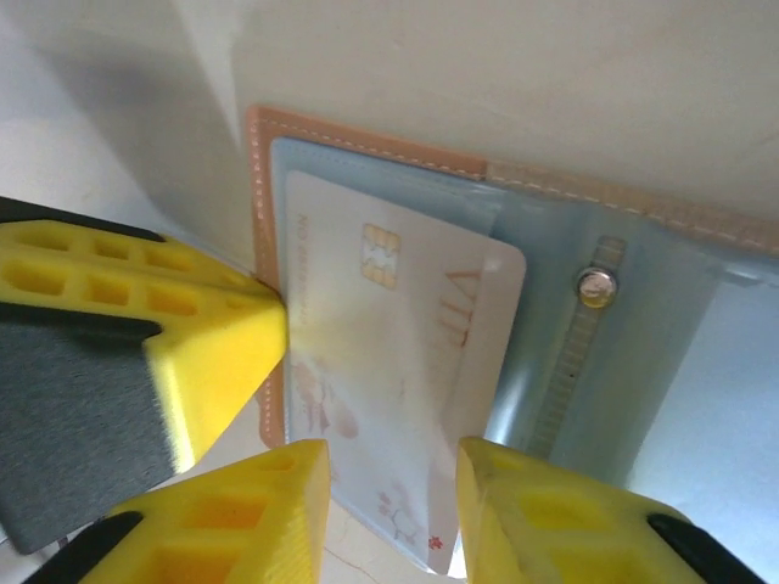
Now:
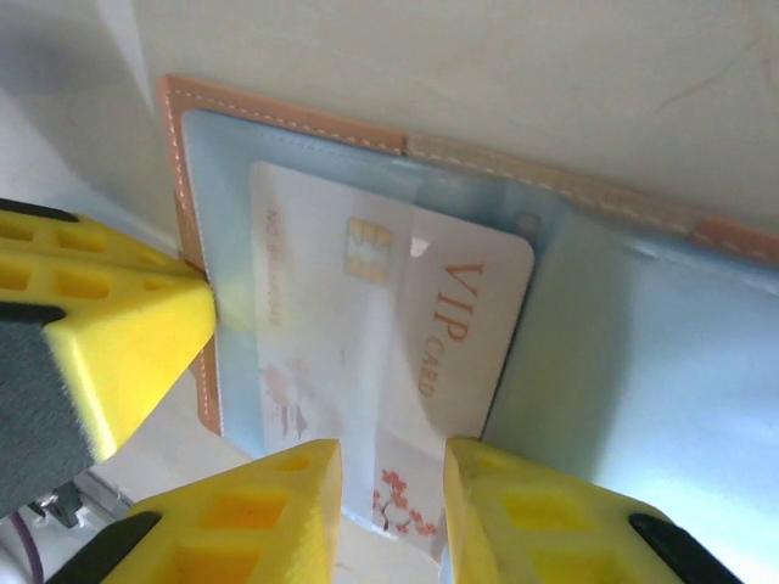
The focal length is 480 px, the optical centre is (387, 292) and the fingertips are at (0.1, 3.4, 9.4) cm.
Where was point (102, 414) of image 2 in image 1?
[186, 426]
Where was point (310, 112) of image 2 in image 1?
[391, 139]
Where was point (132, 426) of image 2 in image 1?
[210, 439]
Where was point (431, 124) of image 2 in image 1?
[516, 153]
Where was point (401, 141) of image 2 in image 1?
[480, 167]
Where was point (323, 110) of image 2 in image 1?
[405, 138]
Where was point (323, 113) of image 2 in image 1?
[404, 141]
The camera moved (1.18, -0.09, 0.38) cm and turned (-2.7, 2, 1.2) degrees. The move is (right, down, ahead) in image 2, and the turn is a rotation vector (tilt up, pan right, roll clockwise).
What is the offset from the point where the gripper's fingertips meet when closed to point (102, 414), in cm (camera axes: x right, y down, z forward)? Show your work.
Match in image 1: (186, 426)
Lens distortion: small
Corrected for the turn = (186, 426) rotated by (2.7, -2, -1.2) degrees = (171, 408)
Shift in x = 171 − 102 = 69 px
Pixels from centre = 171 − 387 = -216 px
Depth = (focal length × move right − pixels from centre × move ahead) ÷ shift = (480 × 1.18 − (-216) × 0.38) ÷ 69 = (566.4 − (-82.08)) ÷ 69 = 648.48 ÷ 69 = 9.4 cm
Right of the camera = (x − centre x) × depth ÷ focal length = (102 − 387) × 9.4 ÷ 480 = -5.6 cm
Down from the camera = (y − centre y) × depth ÷ focal length = (414 − 292) × 9.4 ÷ 480 = 2.4 cm
Offset = (right, down, depth) − fingertips = (-5.6, 2.4, 9.4) − (0.1, 3.4, 9.4) = (-5.7, -1.0, 0.0) cm
Between the fingers? no
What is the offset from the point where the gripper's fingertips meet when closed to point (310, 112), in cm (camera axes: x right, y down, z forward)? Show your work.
Match in image 1: (391, 139)
Lens distortion: small
Corrected for the turn = (391, 139) rotated by (2.7, -2, -1.2) degrees = (371, 114)
Shift in x = 371 − 310 = 61 px
Pixels from centre = 371 − 387 = -16 px
Depth = (focal length × move right − pixels from centre × move ahead) ÷ shift = (480 × 1.18 − (-16) × 0.38) ÷ 61 = (566.4 − (-6.08)) ÷ 61 = 572.48 ÷ 61 = 9.4 cm
Right of the camera = (x − centre x) × depth ÷ focal length = (310 − 387) × 9.4 ÷ 480 = -1.5 cm
Down from the camera = (y − centre y) × depth ÷ focal length = (112 − 292) × 9.4 ÷ 480 = -3.5 cm
Offset = (right, down, depth) − fingertips = (-1.5, -3.5, 9.4) − (0.1, 3.4, 9.4) = (-1.6, -6.9, 0.0) cm
Between the fingers? no
